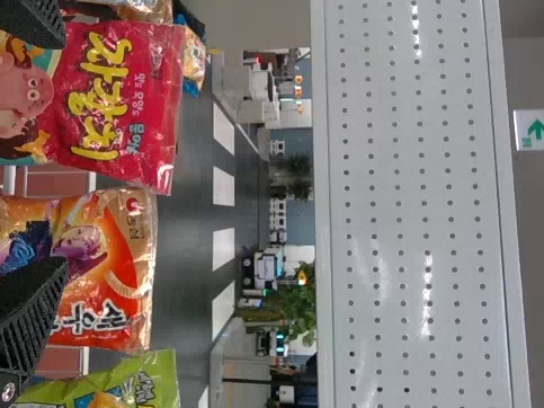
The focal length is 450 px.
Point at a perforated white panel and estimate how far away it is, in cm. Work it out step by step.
Location: (415, 153)
Edge pixels: (314, 156), (510, 151)
Span in the image = sqrt((510 - 314)^2 + (156 - 151)^2) = 196 px
Actual span: about 19.2 cm
Distance from the camera = focal length * actual span / span in the image = 450 * 19.2 / 196 = 44.1 cm
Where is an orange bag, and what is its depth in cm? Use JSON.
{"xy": [105, 266], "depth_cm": 41.5}
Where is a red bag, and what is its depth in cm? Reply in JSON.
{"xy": [116, 103], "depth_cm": 43.5}
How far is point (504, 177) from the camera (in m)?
0.430
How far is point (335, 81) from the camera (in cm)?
46.2
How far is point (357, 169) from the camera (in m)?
0.449
